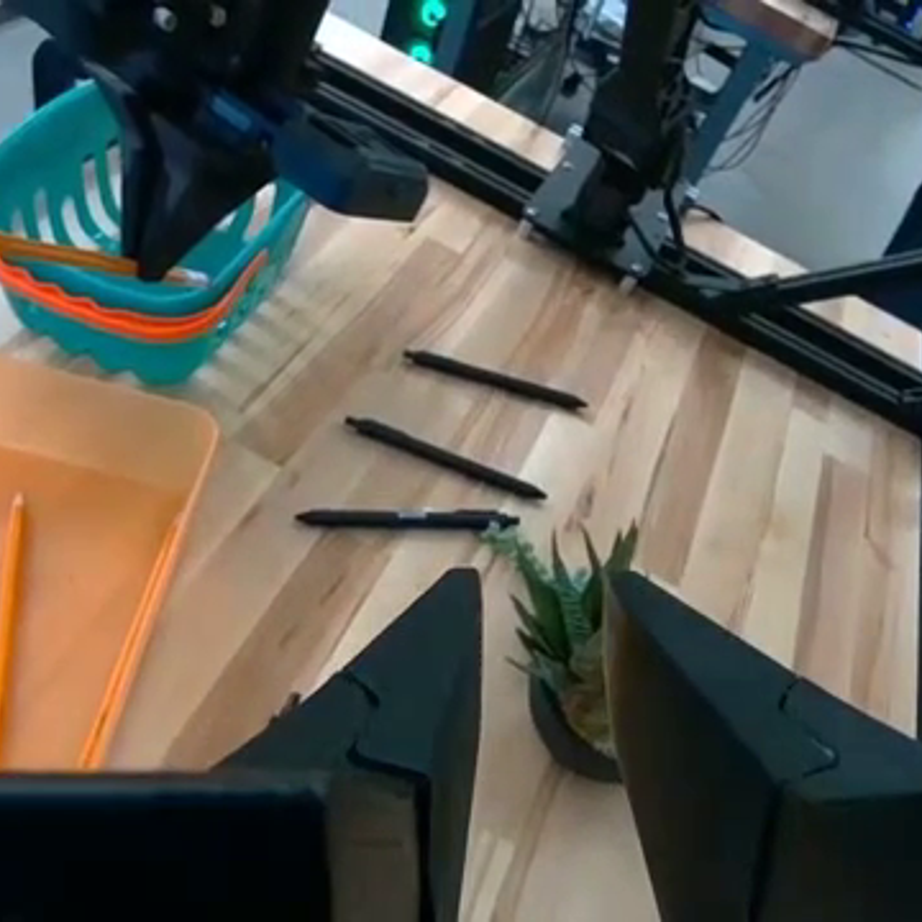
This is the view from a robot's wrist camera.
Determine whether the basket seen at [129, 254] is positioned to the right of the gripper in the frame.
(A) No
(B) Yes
A
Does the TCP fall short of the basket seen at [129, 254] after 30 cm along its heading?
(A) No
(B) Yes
A
